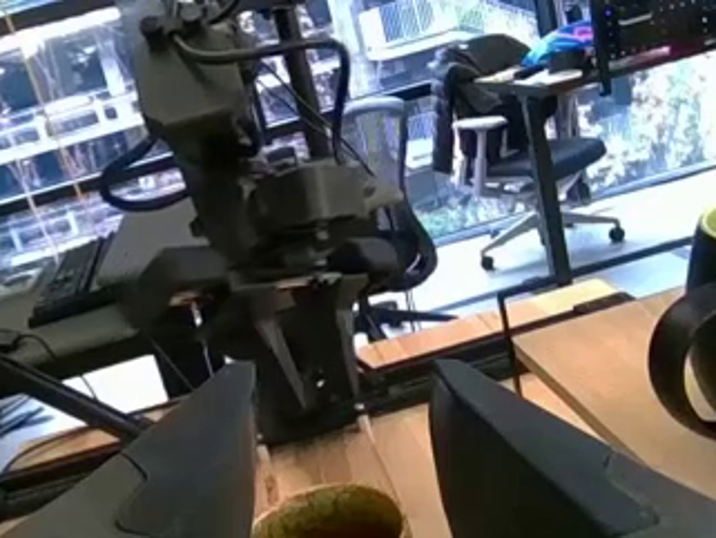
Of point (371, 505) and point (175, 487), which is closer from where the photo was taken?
point (175, 487)

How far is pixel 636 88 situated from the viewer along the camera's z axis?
3743 millimetres

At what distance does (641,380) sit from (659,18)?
225.7 cm

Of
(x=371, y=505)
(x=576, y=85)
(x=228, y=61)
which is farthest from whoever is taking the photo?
(x=576, y=85)

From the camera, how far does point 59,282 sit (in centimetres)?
128.3

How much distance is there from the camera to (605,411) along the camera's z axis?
1.361 ft

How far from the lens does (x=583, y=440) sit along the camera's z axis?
8.0 cm

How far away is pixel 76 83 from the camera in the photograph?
340.9 centimetres

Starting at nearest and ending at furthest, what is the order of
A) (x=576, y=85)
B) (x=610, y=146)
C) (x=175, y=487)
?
(x=175, y=487), (x=576, y=85), (x=610, y=146)

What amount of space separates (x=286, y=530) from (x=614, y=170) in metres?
3.727

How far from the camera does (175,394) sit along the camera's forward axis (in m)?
1.086

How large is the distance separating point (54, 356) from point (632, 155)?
3441 mm

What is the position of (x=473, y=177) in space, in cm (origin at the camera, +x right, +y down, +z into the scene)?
(56.3, -45.5, 366.0)

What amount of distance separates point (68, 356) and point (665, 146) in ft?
11.605

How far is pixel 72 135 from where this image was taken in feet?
11.374

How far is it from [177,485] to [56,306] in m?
1.194

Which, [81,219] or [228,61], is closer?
[228,61]

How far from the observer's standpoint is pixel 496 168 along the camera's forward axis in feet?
11.899

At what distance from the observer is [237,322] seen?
0.421 meters

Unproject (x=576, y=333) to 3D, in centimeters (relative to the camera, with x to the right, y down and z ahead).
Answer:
(14.9, 4.5, 51.5)

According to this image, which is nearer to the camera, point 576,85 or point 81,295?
point 81,295

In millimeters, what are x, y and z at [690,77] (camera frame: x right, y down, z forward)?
(1642, -958, 3758)

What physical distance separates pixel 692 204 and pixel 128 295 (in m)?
3.406
